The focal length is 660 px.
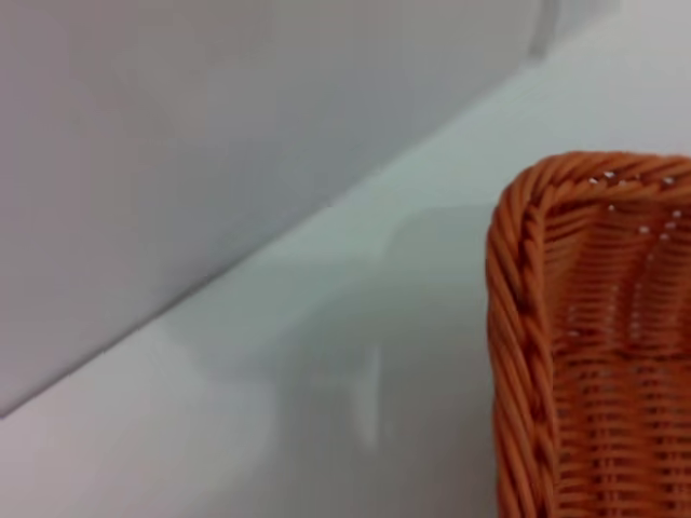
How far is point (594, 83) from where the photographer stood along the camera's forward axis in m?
0.36

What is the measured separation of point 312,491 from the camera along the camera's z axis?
0.27 meters

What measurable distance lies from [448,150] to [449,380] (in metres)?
0.12

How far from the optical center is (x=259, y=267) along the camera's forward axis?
311 mm

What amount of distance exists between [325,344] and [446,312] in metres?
0.06

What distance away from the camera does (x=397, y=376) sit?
0.29 metres

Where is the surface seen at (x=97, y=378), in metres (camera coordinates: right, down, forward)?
(-0.108, 0.052, 0.297)

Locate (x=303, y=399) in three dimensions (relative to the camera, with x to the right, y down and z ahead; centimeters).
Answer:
(-1.5, 6.0, 28.7)

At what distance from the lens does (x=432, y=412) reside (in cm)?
28.5

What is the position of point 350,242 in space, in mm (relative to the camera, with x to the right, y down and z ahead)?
(6, -9, 314)

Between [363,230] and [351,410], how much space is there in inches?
3.41

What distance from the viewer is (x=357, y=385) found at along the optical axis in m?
0.29

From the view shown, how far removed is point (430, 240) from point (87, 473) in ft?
0.61

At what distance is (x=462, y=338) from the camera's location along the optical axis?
0.985 ft

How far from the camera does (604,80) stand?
0.36 meters

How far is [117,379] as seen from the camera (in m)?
0.30

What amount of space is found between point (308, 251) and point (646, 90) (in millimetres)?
207

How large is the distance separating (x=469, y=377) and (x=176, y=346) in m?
0.13
